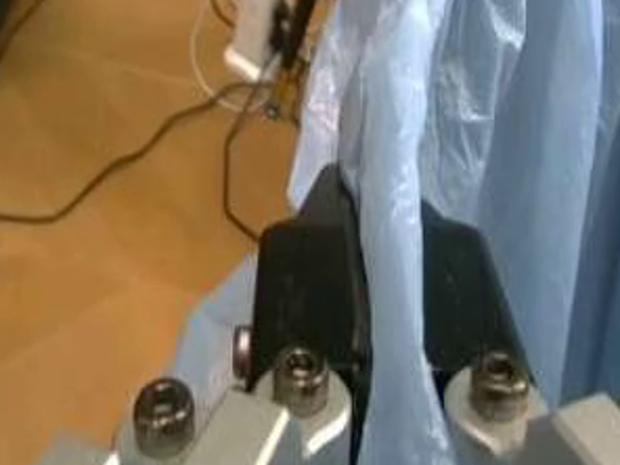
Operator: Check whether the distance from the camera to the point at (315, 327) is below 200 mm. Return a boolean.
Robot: True
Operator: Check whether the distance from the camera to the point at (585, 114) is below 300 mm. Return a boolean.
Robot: True
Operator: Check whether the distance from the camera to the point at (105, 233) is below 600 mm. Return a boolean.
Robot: False
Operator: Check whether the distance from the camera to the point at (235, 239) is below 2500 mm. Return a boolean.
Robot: True
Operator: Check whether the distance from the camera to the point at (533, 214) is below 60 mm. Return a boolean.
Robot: False
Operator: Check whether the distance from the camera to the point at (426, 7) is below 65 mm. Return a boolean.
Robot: False
